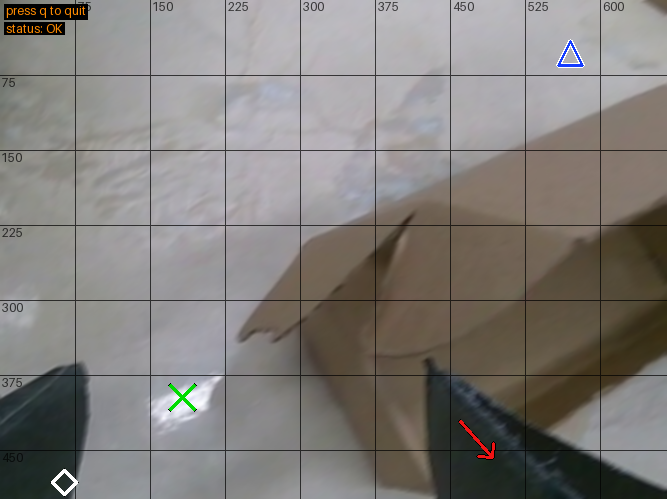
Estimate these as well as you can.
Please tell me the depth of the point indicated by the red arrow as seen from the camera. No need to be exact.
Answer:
0.10m
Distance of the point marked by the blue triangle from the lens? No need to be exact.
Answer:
0.38m
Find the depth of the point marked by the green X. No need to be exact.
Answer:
0.27m
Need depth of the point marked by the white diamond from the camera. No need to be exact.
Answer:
0.13m
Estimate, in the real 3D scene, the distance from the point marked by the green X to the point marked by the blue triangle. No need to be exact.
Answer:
0.27m
